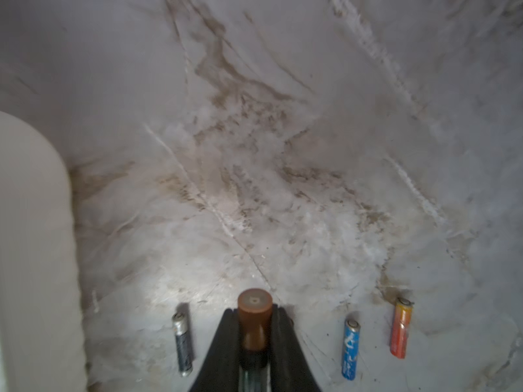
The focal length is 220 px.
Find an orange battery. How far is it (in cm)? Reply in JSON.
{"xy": [402, 305], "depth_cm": 16.4}
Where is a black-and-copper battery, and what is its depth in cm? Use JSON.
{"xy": [180, 320], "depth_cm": 15.4}
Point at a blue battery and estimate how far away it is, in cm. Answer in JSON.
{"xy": [352, 327], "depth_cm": 16.4}
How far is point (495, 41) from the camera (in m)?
0.143
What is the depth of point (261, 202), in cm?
15.0
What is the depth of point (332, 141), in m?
0.146
